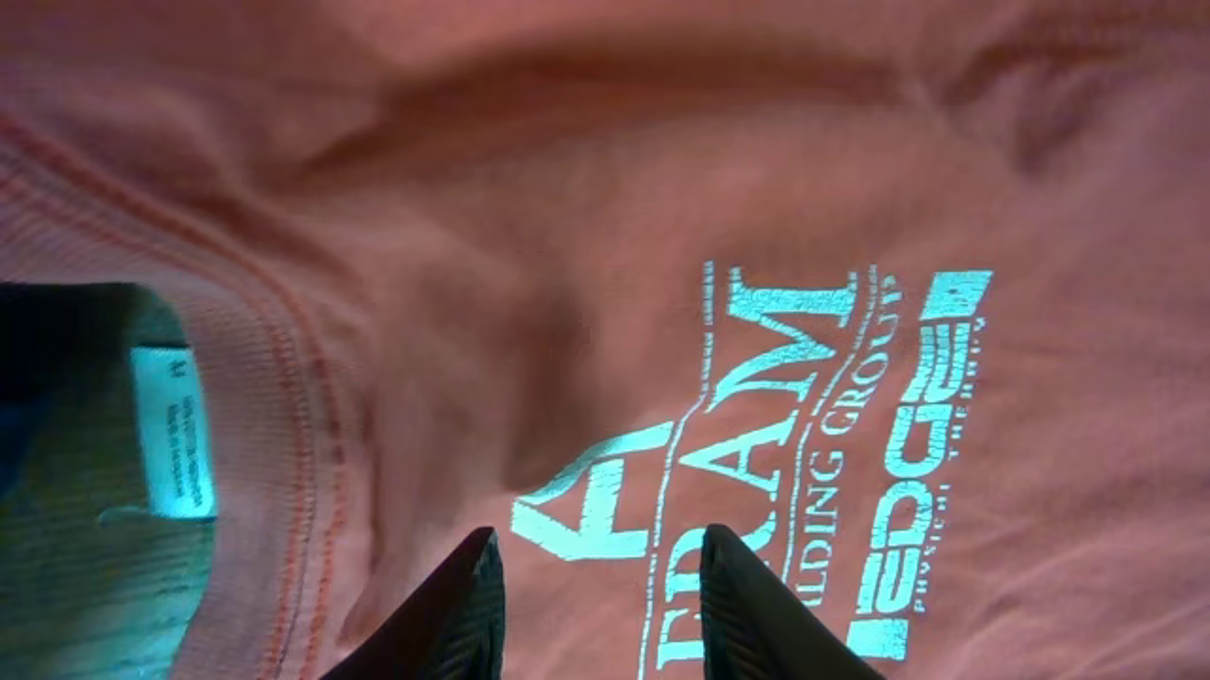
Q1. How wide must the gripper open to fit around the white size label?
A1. 13mm

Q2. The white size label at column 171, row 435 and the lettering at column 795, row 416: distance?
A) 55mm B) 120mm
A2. B)

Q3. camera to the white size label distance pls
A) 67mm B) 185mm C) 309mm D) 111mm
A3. D)

